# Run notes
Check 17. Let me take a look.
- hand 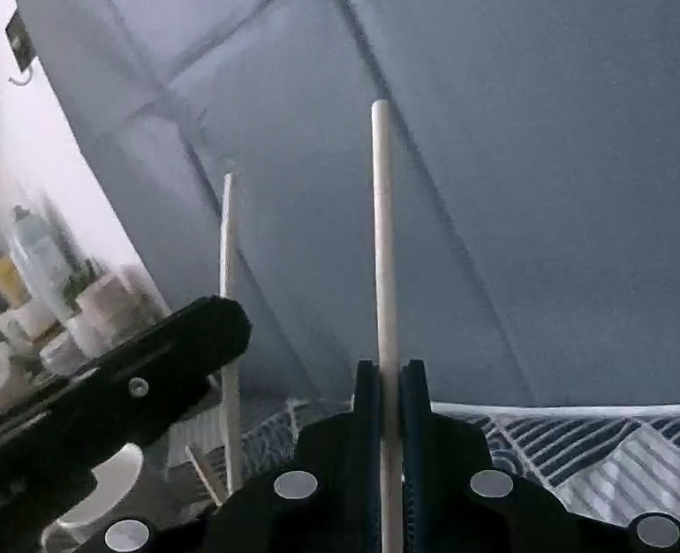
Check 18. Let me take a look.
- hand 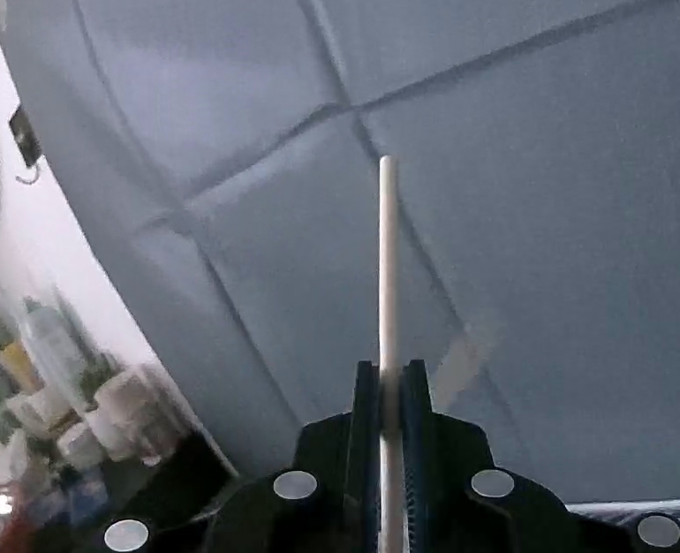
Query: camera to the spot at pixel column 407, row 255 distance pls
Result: about 31.3 cm
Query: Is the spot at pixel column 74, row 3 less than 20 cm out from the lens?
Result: no
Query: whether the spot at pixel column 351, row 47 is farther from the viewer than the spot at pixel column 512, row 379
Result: no
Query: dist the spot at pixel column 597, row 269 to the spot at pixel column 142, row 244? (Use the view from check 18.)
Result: about 38.2 cm
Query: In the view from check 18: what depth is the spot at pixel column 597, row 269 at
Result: about 25.2 cm
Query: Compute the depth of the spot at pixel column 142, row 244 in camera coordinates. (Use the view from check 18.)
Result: about 47.4 cm
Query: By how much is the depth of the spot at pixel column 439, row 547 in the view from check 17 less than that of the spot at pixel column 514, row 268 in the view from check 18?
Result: 20.4 cm
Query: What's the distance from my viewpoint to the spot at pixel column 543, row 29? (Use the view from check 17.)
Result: about 21.8 cm
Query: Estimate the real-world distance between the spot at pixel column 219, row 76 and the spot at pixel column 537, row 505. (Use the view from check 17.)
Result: about 34.5 cm
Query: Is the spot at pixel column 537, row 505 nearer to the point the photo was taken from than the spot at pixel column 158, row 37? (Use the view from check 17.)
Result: yes
